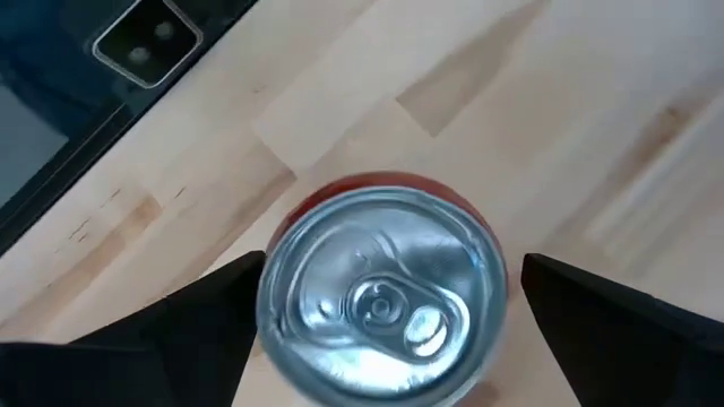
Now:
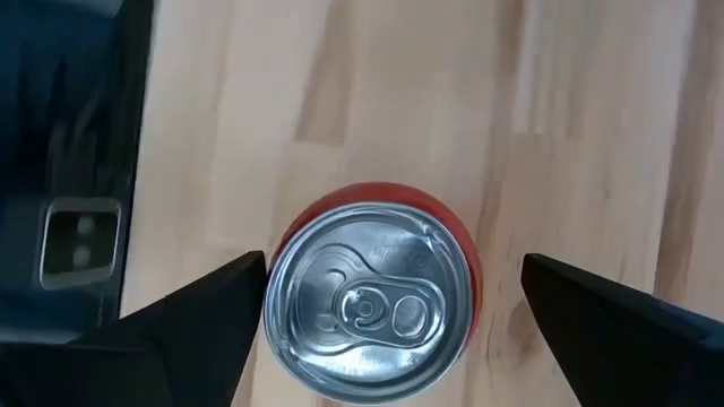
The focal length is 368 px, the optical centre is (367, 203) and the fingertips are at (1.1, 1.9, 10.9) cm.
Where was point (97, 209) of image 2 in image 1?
[186, 24]
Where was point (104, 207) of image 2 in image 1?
[191, 27]
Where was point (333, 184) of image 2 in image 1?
[399, 163]
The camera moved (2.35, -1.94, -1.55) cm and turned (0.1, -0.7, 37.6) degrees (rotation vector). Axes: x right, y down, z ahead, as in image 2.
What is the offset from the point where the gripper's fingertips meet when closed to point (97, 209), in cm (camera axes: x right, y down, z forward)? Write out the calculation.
Same point in image 1: (186, 24)
Lens distortion: small
Corrected for the turn = (186, 24) rotated by (-0.1, 0.7, -37.6) degrees = (121, 171)
Disparity in y = 171 - 209 = -38 px
Pixels from centre = 171 - 203 = -32 px
Depth = (focal length · move down - pixels from centre · move ahead) / disparity = (368 · (-1.94) - (-32) · (-1.55)) / (-38) = (-713.92 - 49.6) / (-38) = -763.52 / (-38) = 20.1 cm
Right of the camera ≈ -15.0 cm
Down from the camera ≈ 0.3 cm
From the fingertips = (right, down, depth) - fingertips = (-15.0, 0.3, 20.1) - (1.1, 1.9, 10.9) = (-16.1, -1.6, 9.2) cm
Would closing now pinch that exact spot? no
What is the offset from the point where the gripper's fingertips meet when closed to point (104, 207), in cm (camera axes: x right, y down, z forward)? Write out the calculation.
Same point in image 1: (191, 27)
Lens distortion: small
Corrected for the turn = (191, 27) rotated by (-0.1, 0.7, -37.6) degrees = (126, 170)
Disparity in y = 170 - 207 = -37 px
Pixels from centre = 170 - 203 = -33 px
Depth = (focal length · move down - pixels from centre · move ahead) / disparity = (368 · (-1.94) - (-33) · (-1.55)) / (-37) = (-713.92 - 51.15) / (-37) = -765.07 / (-37) = 20.7 cm
Right of the camera ≈ -15.0 cm
Down from the camera ≈ 0.2 cm
From the fingertips = (right, down, depth) - fingertips = (-15.0, 0.2, 20.7) - (1.1, 1.9, 10.9) = (-16.1, -1.7, 9.8) cm
Would closing now pinch that exact spot? no
